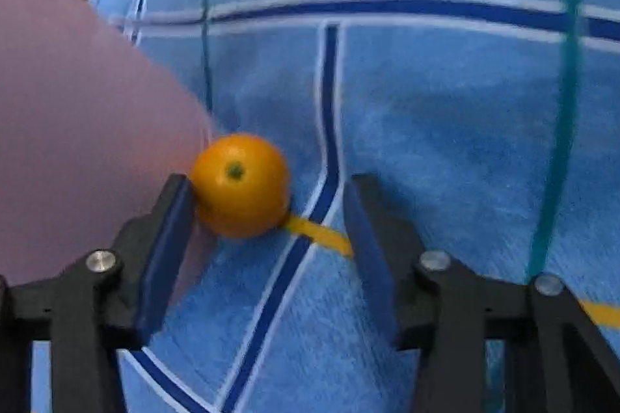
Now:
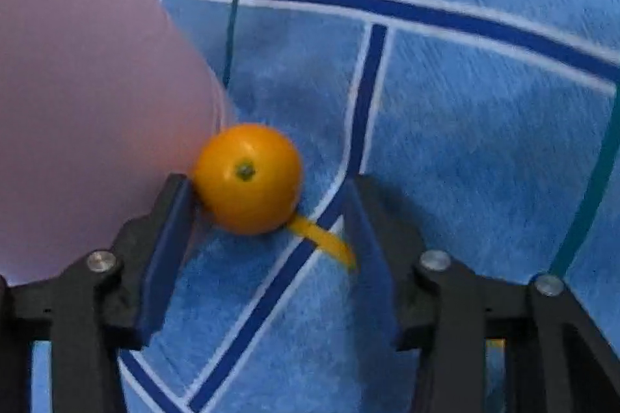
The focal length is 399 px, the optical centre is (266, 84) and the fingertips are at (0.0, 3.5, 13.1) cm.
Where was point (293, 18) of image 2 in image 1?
[258, 37]
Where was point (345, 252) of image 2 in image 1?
[339, 242]
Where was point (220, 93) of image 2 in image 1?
[205, 118]
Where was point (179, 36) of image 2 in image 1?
[159, 72]
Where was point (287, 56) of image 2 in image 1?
[258, 72]
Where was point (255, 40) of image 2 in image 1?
[228, 64]
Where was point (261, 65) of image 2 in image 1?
[238, 85]
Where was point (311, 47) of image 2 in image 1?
[277, 59]
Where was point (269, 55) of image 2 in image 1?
[243, 75]
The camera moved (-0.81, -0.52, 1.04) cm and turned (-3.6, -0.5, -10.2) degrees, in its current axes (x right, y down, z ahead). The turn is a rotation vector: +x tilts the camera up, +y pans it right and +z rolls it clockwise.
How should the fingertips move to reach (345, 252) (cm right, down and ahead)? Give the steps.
Same point in image 1: (339, 242)
Lens distortion: too large to triangulate
Estimated depth ~ 11.3 cm
Right of the camera ~ 2.4 cm
Down from the camera ~ 5.1 cm
Offset = (right, down, depth) - fingertips = (2.4, 5.1, 11.3) - (0.0, 3.5, 13.1) = (2.4, 1.6, -1.8) cm
If I closed now, would that point be between the fingertips? maybe
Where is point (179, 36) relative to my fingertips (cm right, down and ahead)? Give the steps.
Same point in image 1: (159, 72)
Lens distortion: too large to triangulate
Estimated depth ~ 14.3 cm
Right of the camera = (x - centre x) * depth / focal length = (179 - 266) * 14.3 / 399 = -3.1 cm
Down from the camera = (y - centre y) * depth / focal length = (36 - 84) * 14.3 / 399 = -1.7 cm
Offset = (right, down, depth) - fingertips = (-3.1, -1.7, 14.3) - (0.0, 3.5, 13.1) = (-3.1, -5.2, 1.2) cm
If I closed now, would that point be between the fingertips? no
